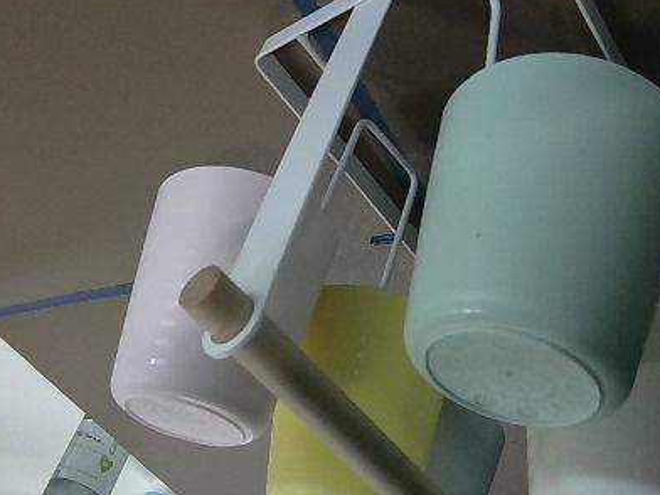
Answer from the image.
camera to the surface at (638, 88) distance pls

21.4 cm.

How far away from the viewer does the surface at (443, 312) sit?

19.4 cm.

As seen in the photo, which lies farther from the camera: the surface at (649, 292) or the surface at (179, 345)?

The surface at (179, 345).

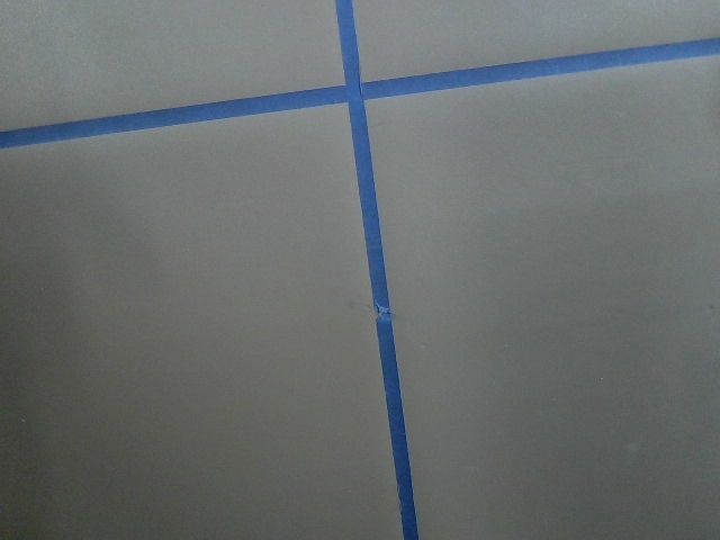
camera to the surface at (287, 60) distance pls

31.1 cm.

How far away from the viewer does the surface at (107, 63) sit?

31.1 cm.

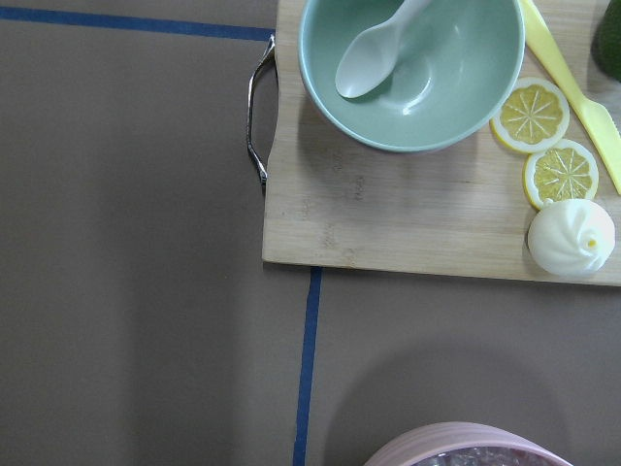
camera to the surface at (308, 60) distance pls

28.0 cm.

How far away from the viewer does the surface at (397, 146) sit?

27.3 cm.

